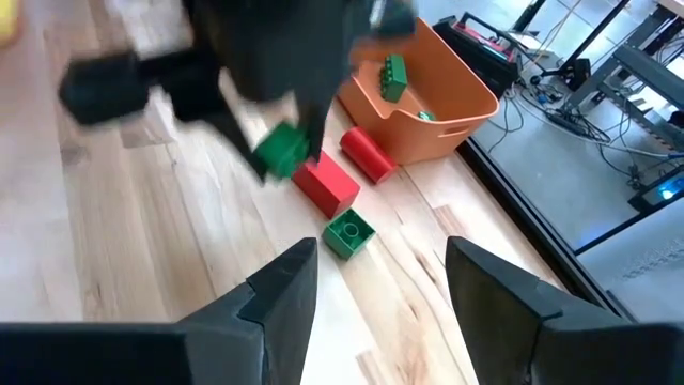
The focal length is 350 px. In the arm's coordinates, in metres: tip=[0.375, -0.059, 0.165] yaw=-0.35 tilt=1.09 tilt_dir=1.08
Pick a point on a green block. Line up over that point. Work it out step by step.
Green block: at (347, 233)
Spot straight below the gripper: (294, 379)
Gap right in the picture ≈ 0.032 m
Gap up in the picture ≈ 0.116 m
Picture right, in the arm's axes = (cos(yaw), sin(yaw)) = (cos(-0.35), sin(-0.35)) = (0.939, -0.343)
Picture up, in the arm's axes = (-sin(yaw), cos(yaw)) = (0.343, 0.939)
Move = gap right × picture right + gap up × picture up = 0.032 × (0.939, -0.343) + 0.116 × (0.343, 0.939) = (0.070, 0.098) m
New position = tip + move = (0.375, -0.059) + (0.070, 0.098) = (0.445, 0.039) m
Length of the move = √(0.070² + 0.098²) = 0.120 m
Lined up to begin with (within 0.02 m)? 0.120 ≥ 0.02, so no
